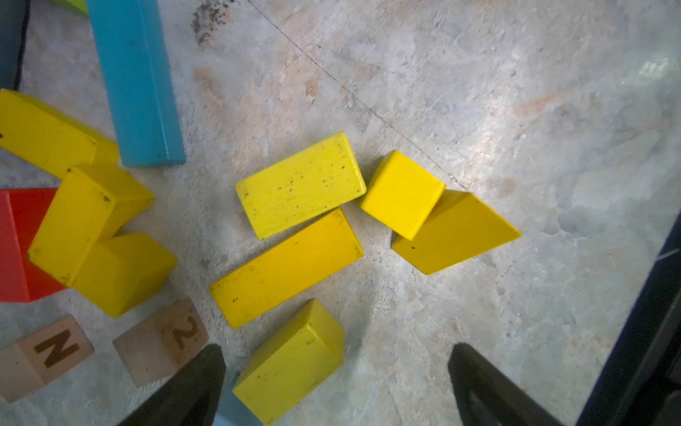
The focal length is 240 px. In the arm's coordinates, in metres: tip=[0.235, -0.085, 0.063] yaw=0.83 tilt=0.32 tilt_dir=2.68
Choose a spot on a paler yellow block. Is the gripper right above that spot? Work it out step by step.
Paler yellow block: pixel (315, 181)
Spot straight below the gripper: (345, 286)
Error right in the image ~ -0.012 m
Error up in the image ~ 0.062 m
Image right, in the arm's axes = (cos(yaw), sin(yaw)) = (cos(0.83), sin(0.83)) = (0.675, 0.738)
Image up, in the arm's axes = (-sin(yaw), cos(yaw)) = (-0.738, 0.675)
Move = error right * image right + error up * image up = -0.012 * (0.675, 0.738) + 0.062 * (-0.738, 0.675) = (-0.054, 0.033) m
Goal = tip + move = (0.235, -0.085) + (-0.054, 0.033) = (0.181, -0.052) m
Distance to move = sqrt((-0.054)**2 + 0.033**2) = 0.063 m
Lined up (within 0.02 m)? 0.063 >= 0.02, so no
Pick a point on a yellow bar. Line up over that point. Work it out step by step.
Yellow bar: pixel (325, 247)
Spot straight below the gripper: (345, 286)
Error right in the image ~ -0.010 m
Error up in the image ~ 0.027 m
Image right, in the arm's axes = (cos(yaw), sin(yaw)) = (cos(0.83), sin(0.83)) = (0.675, 0.738)
Image up, in the arm's axes = (-sin(yaw), cos(yaw)) = (-0.738, 0.675)
Move = error right * image right + error up * image up = -0.010 * (0.675, 0.738) + 0.027 * (-0.738, 0.675) = (-0.027, 0.011) m
Goal = tip + move = (0.235, -0.085) + (-0.027, 0.011) = (0.208, -0.074) m
Distance to move = sqrt((-0.027)**2 + 0.011**2) = 0.029 m
Lined up already (within 0.02 m)? 0.029 >= 0.02, so no
